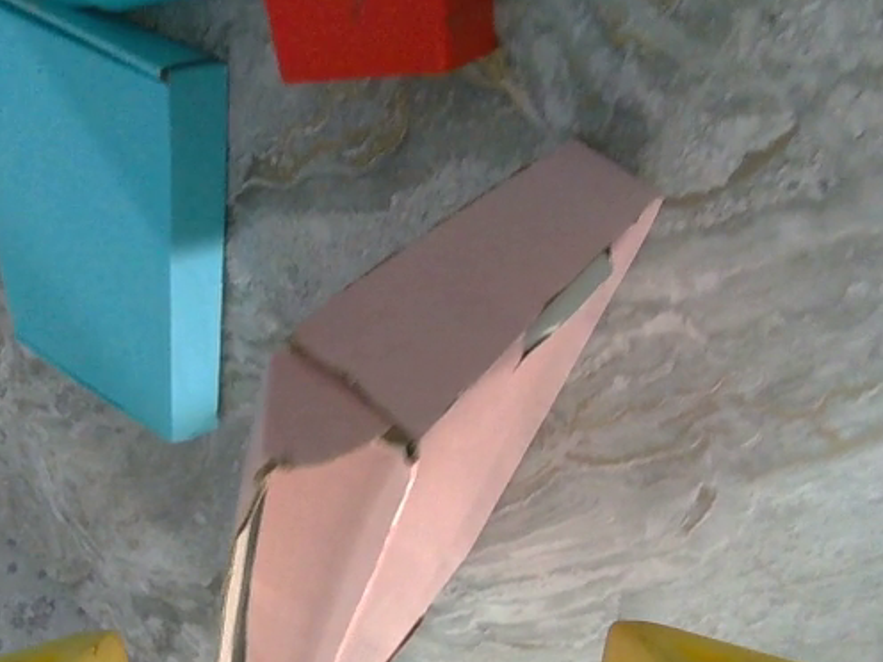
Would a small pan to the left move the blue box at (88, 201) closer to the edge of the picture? no
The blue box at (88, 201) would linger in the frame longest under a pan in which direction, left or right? left
